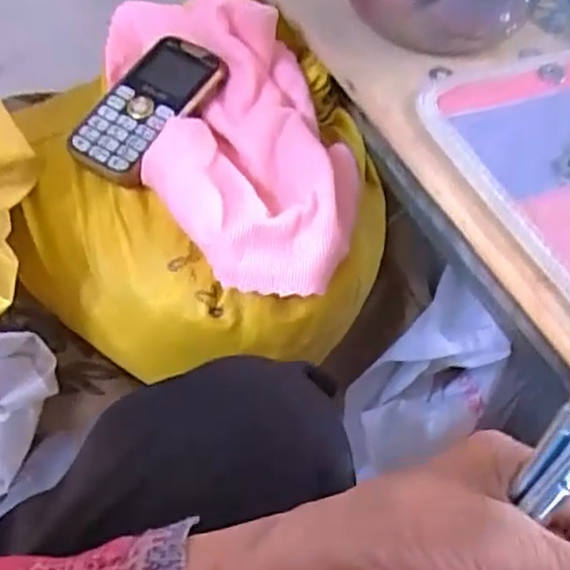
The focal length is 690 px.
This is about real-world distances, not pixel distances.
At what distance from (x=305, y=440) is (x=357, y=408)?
0.278 metres

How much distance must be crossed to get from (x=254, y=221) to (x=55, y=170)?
16.3 centimetres

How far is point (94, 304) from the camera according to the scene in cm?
50.9

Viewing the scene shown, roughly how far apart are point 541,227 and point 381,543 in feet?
0.817

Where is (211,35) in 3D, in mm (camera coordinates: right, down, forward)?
(-51, -175, 533)

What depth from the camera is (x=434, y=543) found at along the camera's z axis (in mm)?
235

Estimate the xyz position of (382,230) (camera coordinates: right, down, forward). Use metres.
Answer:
(0.079, -0.042, 0.557)

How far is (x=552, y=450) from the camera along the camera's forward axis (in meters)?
0.243

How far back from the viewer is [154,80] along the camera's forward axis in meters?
0.560

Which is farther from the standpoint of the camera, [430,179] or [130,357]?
[130,357]

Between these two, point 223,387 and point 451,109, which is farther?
point 451,109

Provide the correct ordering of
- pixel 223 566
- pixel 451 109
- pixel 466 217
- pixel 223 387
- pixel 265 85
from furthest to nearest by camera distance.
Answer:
pixel 265 85 → pixel 451 109 → pixel 466 217 → pixel 223 387 → pixel 223 566

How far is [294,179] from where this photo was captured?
0.509 metres

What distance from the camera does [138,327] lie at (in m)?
0.502

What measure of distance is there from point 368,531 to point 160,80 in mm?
414

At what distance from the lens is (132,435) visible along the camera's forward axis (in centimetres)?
35.6

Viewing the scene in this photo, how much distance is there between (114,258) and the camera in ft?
1.670

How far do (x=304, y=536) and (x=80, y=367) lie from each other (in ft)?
1.138

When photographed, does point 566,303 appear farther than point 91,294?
No

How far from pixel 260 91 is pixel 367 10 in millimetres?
127

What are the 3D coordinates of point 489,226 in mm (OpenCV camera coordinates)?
(125, -35, 419)

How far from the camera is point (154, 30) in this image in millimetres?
560

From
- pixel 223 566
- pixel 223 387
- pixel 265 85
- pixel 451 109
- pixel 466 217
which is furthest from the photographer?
pixel 265 85
